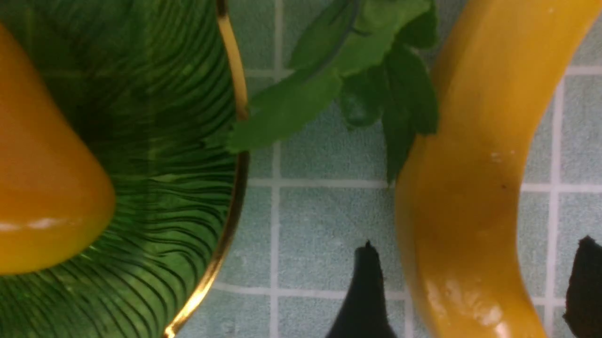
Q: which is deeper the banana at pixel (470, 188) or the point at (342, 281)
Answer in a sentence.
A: The more distant is the point at (342, 281).
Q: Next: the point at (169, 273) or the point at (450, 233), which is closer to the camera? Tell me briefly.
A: Closer: the point at (450, 233)
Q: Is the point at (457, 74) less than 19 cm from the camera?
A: Yep
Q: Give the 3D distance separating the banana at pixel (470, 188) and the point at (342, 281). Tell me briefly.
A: Best guess: 6 cm.
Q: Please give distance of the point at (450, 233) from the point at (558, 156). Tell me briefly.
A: Just about 6 cm.
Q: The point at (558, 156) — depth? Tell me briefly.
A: 15 cm from the camera.
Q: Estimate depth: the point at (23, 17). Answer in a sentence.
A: It's roughly 17 cm from the lens.
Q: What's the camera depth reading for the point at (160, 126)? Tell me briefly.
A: Approximately 16 cm.
